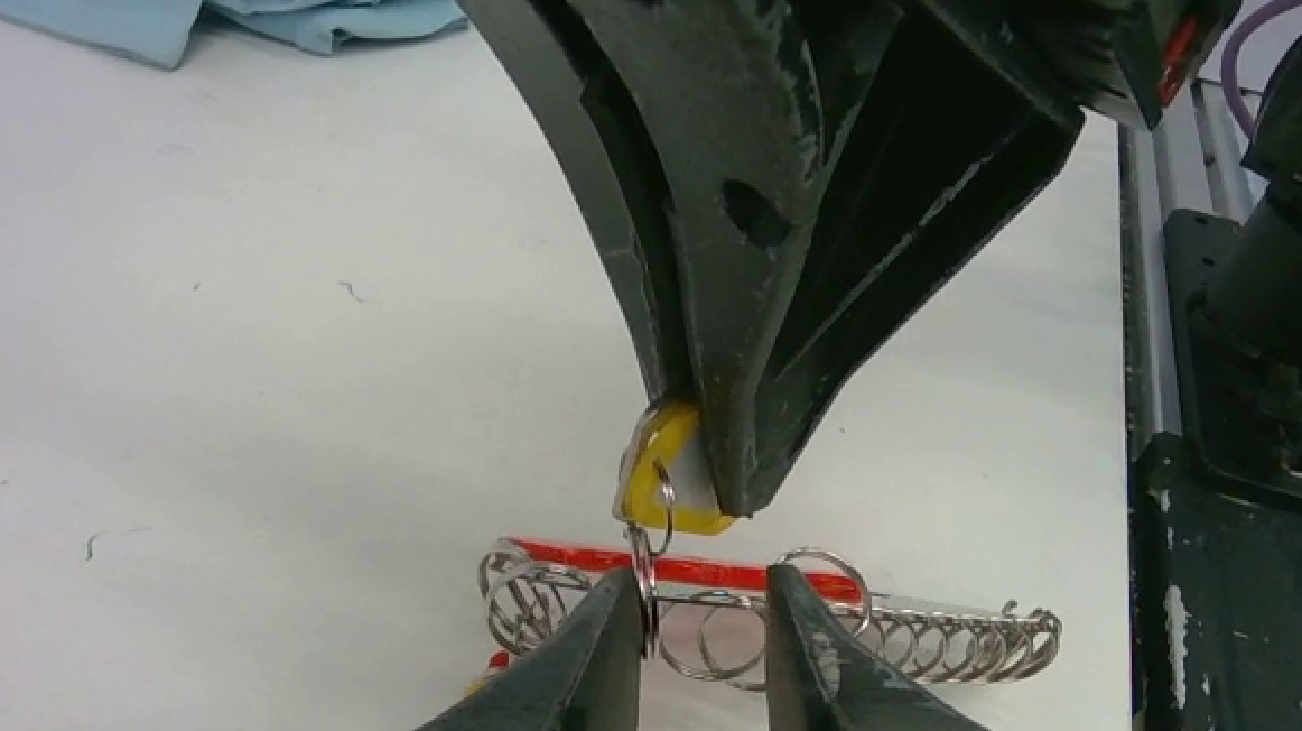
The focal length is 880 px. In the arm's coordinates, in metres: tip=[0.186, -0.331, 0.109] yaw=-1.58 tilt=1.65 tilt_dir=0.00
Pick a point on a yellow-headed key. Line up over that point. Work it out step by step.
Yellow-headed key: at (657, 494)
Where the gripper would land: (701, 582)
Gap right in the image ≈ -0.008 m
Gap up in the image ≈ 0.001 m
Image right, in the arm's axes = (cos(yaw), sin(yaw)) = (cos(-1.58), sin(-1.58)) = (-0.009, -1.000)
Image up, in the arm's axes = (-sin(yaw), cos(yaw)) = (1.000, -0.009)
Move = gap right × image right + gap up × image up = -0.008 × (-0.009, -1.000) + 0.001 × (1.000, -0.009) = (0.001, 0.008) m
New position = tip + move = (0.186, -0.331) + (0.001, 0.008) = (0.187, -0.323) m
Length of the move = √(0.001² + 0.008²) = 0.008 m
Lined up already (within 0.02 m)? 0.008 < 0.02, so yes
